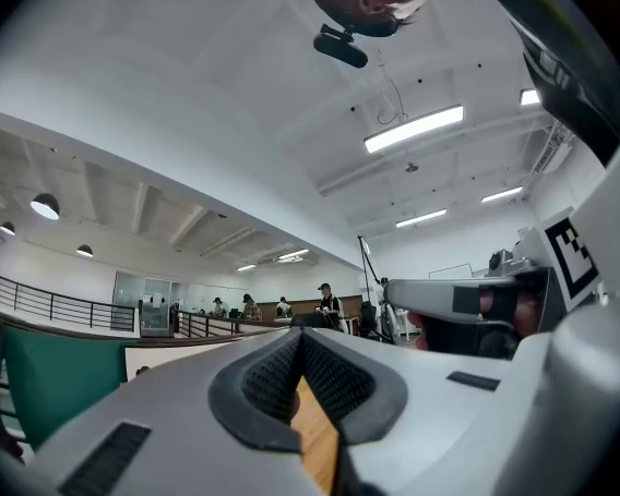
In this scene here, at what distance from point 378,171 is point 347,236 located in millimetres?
1724

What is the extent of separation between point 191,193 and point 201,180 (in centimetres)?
14.3

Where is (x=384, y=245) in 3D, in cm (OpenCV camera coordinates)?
(225.8, -6.8, 478.6)

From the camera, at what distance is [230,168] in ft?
4.861

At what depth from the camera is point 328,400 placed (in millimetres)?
74

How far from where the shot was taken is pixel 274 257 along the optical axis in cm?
527.1

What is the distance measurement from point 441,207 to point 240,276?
653.8cm

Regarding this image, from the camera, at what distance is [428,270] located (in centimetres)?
405.3

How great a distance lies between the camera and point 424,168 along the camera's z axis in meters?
2.712

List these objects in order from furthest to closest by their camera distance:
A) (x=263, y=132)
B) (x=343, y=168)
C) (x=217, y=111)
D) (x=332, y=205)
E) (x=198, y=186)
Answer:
(x=332, y=205), (x=343, y=168), (x=263, y=132), (x=217, y=111), (x=198, y=186)

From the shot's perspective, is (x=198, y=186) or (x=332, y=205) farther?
(x=332, y=205)

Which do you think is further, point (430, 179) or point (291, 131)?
point (430, 179)

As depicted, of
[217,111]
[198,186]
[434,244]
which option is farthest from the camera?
[434,244]

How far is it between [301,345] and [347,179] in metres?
3.150

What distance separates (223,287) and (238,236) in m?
2.055

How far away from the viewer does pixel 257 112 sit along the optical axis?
176.9 centimetres

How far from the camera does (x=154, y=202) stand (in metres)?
2.837

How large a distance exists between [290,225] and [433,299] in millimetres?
2077

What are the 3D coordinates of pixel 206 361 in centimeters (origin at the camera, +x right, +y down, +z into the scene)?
(-4.8, 5.4, 6.0)

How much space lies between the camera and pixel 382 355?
67 millimetres

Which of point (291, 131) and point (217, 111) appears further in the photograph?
point (291, 131)

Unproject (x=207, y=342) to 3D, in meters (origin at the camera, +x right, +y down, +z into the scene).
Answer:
(-0.667, 0.633, 0.884)

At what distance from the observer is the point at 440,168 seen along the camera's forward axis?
2670 mm
